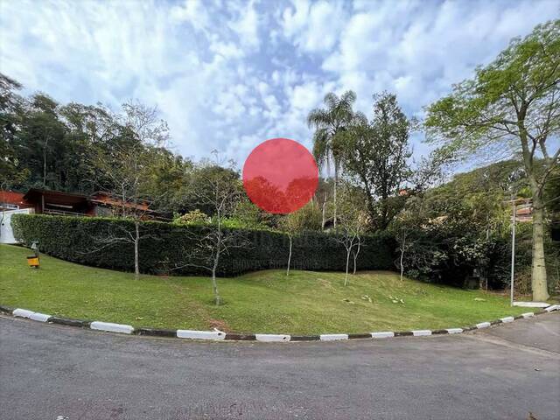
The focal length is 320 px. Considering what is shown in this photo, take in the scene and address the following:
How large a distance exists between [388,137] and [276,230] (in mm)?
10251

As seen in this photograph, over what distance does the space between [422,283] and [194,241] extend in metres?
14.2

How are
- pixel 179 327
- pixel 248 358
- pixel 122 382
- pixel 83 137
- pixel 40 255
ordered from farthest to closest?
pixel 83 137, pixel 40 255, pixel 179 327, pixel 248 358, pixel 122 382

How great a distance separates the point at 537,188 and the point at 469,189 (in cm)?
381

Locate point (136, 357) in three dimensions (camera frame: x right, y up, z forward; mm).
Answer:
(-2032, -2082, 4547)

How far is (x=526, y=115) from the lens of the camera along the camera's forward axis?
16.0 m

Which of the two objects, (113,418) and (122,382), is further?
(122,382)

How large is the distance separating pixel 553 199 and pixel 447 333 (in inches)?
578

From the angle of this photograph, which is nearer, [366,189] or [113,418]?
[113,418]

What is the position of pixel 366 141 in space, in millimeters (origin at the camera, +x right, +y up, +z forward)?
(5804, 4626, 21688)

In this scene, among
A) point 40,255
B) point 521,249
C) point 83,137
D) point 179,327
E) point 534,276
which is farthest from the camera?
point 83,137

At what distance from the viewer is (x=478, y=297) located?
55.7 ft

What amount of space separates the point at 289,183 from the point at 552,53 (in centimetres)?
1416

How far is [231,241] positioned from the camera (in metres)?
14.5

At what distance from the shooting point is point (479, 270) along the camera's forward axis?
21094 millimetres

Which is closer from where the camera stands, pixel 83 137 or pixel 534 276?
pixel 534 276

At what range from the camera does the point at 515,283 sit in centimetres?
1919

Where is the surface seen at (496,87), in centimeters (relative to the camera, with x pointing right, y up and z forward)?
(996, 561, 1480)

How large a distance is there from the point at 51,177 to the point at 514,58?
144ft

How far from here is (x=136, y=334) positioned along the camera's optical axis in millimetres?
5938

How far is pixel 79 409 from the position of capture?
291 centimetres

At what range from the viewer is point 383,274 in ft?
66.6

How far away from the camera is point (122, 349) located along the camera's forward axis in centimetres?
488
